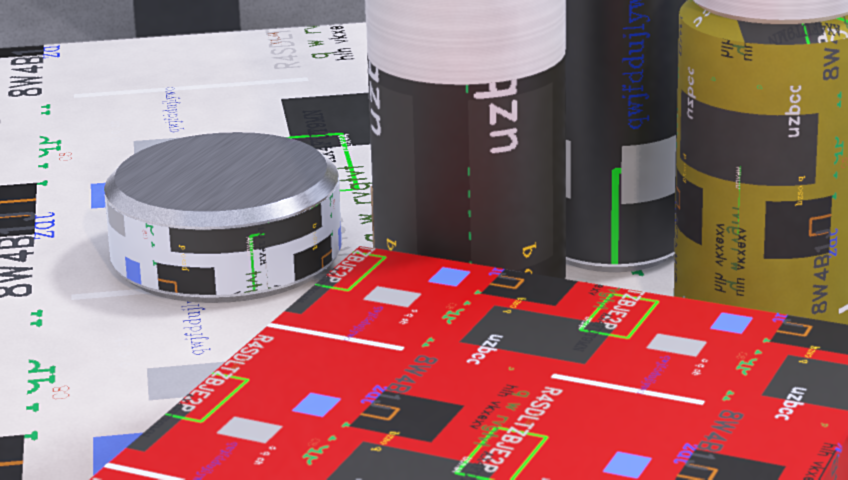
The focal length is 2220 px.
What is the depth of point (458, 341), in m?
0.608
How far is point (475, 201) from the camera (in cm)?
66.1
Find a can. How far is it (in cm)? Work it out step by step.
Location: (223, 216)
Opposite edges: (107, 227), (340, 207)
Size in the image = √((340 - 107)² + (227 - 207)²) = 234 px
True size ≈ 8.4 cm
Distance from the camera = focal length × true size / size in the image = 2220 × 8.4 / 234 = 79.7 cm
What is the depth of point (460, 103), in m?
0.648
